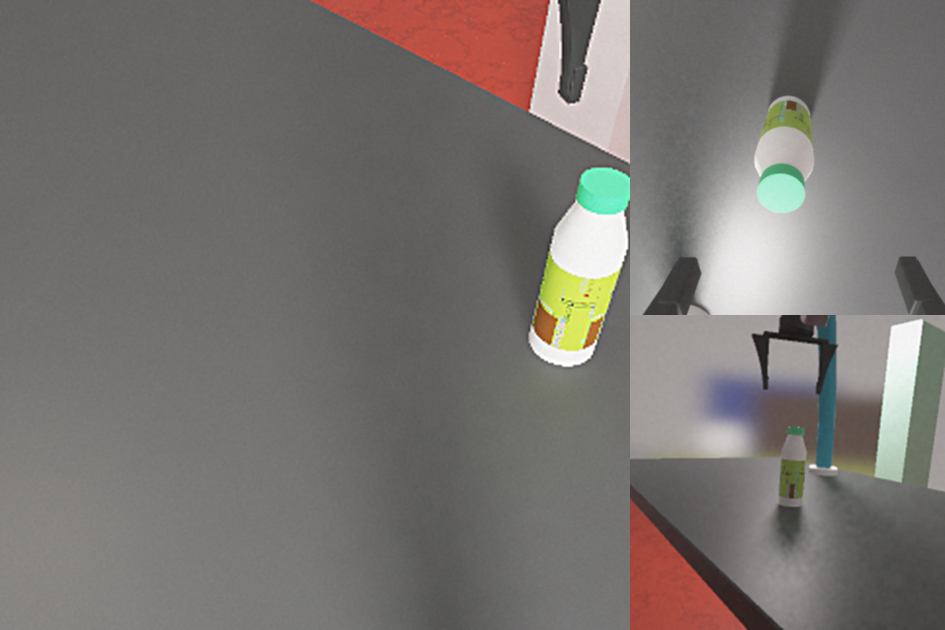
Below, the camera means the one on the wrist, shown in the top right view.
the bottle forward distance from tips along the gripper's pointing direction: 3.3 inches
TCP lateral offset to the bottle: 0.4 inches to the left
